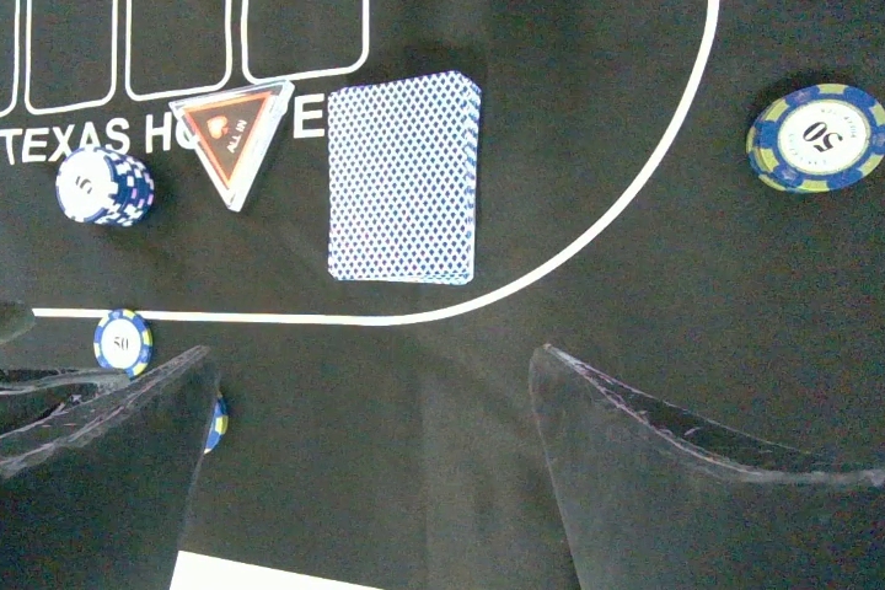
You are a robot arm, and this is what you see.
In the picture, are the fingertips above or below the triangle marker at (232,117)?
Below.
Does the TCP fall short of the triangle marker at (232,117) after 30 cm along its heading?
No.
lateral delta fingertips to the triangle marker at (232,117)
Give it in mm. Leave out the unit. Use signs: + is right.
-73
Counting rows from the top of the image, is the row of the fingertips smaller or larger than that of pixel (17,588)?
Smaller.
